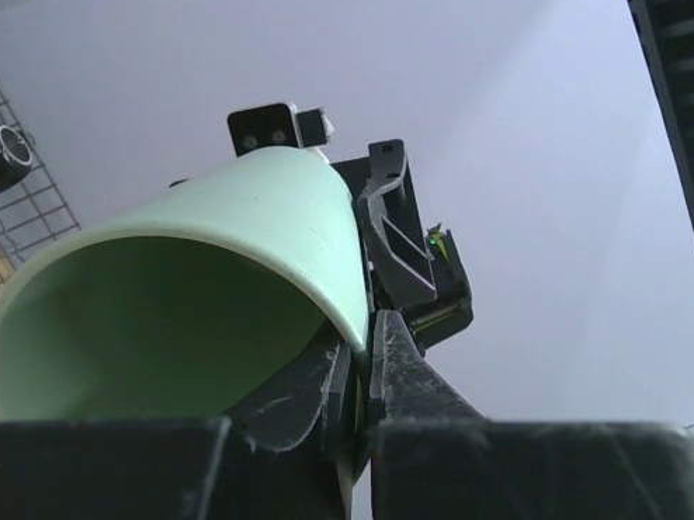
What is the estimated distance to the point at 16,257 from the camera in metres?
0.756

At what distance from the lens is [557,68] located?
2.556 feet

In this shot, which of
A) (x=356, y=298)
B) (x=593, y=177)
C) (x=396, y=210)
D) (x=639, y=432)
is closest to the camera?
(x=639, y=432)

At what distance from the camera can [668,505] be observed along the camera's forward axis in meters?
0.029

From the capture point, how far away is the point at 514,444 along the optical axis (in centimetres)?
3.2

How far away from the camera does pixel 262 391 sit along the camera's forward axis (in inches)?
3.58

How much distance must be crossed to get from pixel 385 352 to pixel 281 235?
0.034 metres

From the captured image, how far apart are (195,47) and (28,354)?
0.710 m

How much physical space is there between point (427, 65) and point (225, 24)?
0.282m

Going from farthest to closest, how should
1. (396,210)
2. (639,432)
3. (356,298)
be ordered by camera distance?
(396,210) → (356,298) → (639,432)

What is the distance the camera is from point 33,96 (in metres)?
0.752

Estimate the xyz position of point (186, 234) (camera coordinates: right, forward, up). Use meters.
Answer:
(-0.031, 0.108, 0.005)

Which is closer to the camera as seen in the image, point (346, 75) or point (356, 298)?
point (356, 298)

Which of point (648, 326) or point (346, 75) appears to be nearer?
point (346, 75)

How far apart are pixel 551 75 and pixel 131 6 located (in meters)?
0.587

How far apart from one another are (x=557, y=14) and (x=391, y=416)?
0.837 metres

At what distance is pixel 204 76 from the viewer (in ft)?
2.501

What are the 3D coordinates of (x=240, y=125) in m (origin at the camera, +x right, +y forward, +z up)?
(-0.065, 0.346, 0.083)

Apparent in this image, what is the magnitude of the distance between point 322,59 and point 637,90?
1.543 feet

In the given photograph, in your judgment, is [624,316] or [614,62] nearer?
[614,62]

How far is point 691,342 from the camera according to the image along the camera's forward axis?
0.876 metres

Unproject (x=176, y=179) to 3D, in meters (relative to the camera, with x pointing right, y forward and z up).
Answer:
(-0.237, 0.785, 0.113)

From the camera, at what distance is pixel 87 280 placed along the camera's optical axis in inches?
5.80
